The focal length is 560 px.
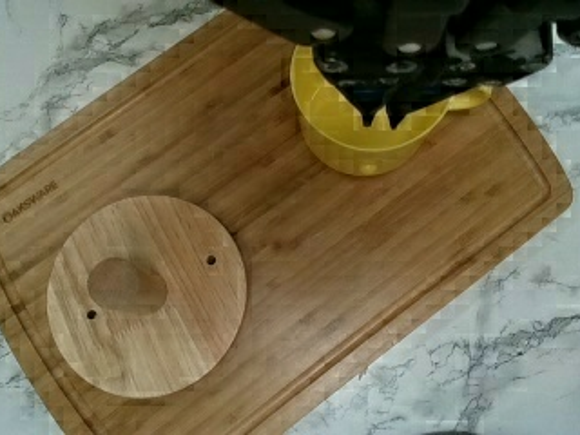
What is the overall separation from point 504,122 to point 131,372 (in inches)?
13.16

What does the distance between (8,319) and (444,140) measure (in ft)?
1.185

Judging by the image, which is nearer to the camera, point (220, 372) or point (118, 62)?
point (220, 372)

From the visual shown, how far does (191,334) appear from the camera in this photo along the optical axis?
1.270ft

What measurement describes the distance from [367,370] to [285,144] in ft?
0.604

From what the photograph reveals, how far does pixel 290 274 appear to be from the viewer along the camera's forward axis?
419mm

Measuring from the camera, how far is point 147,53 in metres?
0.476

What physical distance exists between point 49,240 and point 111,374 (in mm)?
122

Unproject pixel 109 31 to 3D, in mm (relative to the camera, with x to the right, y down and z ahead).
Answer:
(-156, -161, 482)

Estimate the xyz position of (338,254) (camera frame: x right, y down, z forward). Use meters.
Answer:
(0.036, 0.028, 0.421)

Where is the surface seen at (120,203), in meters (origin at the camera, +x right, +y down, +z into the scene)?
(-0.125, -0.010, 0.410)

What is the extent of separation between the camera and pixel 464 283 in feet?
1.360

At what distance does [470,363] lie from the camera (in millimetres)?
416

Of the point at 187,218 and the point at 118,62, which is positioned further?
the point at 118,62

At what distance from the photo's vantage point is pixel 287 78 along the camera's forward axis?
0.453 m

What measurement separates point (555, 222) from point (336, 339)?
0.633 ft

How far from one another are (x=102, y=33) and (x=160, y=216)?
0.618 ft

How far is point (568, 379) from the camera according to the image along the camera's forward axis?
1.355ft

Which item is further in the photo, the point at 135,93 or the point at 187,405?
the point at 135,93

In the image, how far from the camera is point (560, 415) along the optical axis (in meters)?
0.408

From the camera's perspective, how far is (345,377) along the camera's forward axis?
40.5 centimetres
